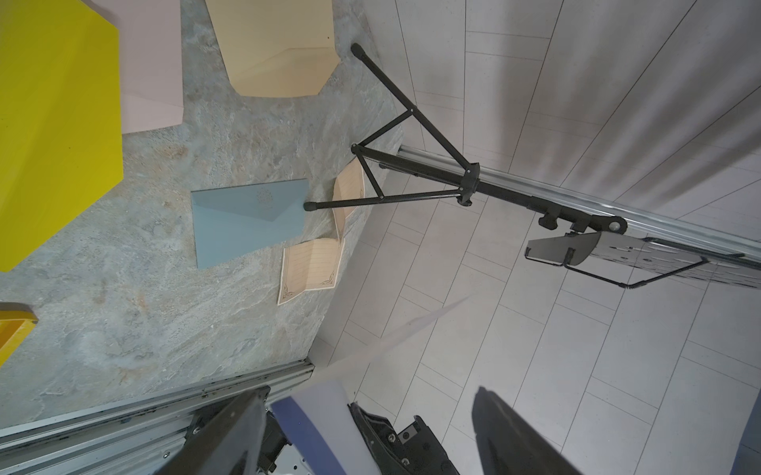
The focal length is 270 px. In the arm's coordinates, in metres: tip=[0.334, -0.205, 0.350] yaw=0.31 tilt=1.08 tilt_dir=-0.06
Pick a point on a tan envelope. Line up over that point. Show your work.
Tan envelope: at (280, 50)
Spot straight below the gripper: (7, 163)
Error right in the picture ≈ 0.300 m
Error up in the picture ≈ 0.022 m
Picture right, in the arm's axes = (cos(yaw), sin(yaw)) = (cos(0.31), sin(0.31)) = (0.952, 0.305)
Picture up, in the arm's axes = (-sin(yaw), cos(yaw)) = (-0.305, 0.952)
Move = error right × picture right + error up × picture up = 0.300 × (0.952, 0.305) + 0.022 × (-0.305, 0.952) = (0.279, 0.112) m
New position = tip + move = (0.334, -0.205) + (0.279, 0.112) = (0.613, -0.093) m
Length of the move = √(0.279² + 0.112²) = 0.301 m
Lined up before the move (within 0.02 m)? 0.301 ≥ 0.02, so no
